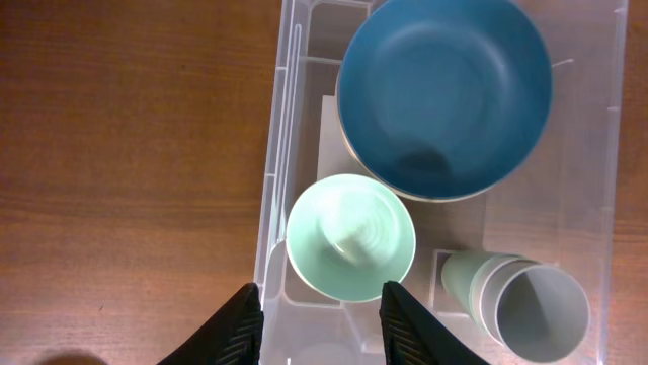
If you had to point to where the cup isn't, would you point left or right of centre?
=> left
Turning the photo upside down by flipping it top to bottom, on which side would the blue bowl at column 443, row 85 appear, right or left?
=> right
